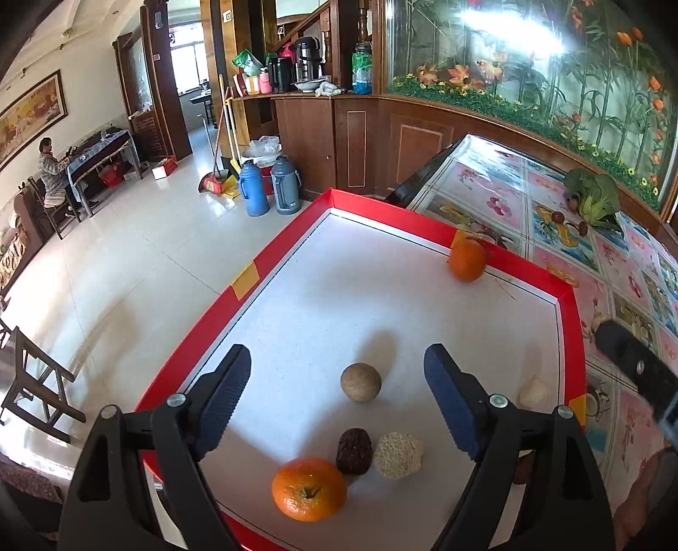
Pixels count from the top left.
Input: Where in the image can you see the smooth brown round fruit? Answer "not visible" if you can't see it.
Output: <361, 382>
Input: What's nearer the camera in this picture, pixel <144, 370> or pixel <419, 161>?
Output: pixel <144, 370>
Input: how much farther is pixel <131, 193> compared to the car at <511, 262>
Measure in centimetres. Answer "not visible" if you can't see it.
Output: not visible
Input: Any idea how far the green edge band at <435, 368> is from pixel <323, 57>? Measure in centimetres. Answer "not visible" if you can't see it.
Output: not visible
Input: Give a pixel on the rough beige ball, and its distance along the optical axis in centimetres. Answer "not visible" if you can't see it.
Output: <398, 454>, 10.7 cm
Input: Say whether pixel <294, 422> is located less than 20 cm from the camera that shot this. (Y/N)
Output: Y
